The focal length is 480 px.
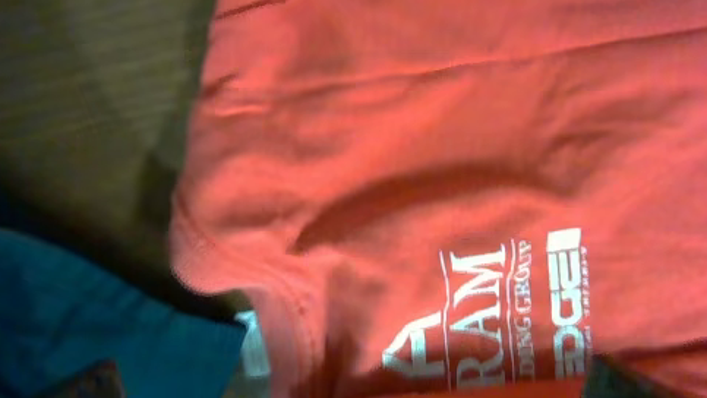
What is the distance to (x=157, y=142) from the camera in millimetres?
206

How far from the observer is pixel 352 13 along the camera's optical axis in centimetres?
18.6

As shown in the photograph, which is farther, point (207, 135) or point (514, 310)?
point (514, 310)

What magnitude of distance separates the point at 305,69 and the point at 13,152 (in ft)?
0.442

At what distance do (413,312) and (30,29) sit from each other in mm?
199

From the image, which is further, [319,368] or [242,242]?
[319,368]

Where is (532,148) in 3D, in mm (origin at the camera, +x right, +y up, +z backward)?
(74, 21, -197)

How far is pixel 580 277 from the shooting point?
0.211 m

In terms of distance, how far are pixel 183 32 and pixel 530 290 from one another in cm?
18.5

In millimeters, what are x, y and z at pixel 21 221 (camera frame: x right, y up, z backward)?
(-146, -10, -208)

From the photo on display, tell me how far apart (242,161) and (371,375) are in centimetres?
11.0

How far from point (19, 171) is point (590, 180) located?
0.248 metres

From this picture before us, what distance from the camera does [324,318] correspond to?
0.687ft

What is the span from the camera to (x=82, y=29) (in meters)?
0.197

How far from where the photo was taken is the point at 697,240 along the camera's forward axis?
0.677 ft

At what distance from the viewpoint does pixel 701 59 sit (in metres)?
0.188

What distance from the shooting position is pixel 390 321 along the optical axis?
8.09 inches

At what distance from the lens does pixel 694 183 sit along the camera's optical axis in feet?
0.658

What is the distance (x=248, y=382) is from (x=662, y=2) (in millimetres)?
242

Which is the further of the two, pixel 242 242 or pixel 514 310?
pixel 514 310

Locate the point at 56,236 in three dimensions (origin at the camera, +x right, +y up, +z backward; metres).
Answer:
(-0.135, -0.017, -0.214)
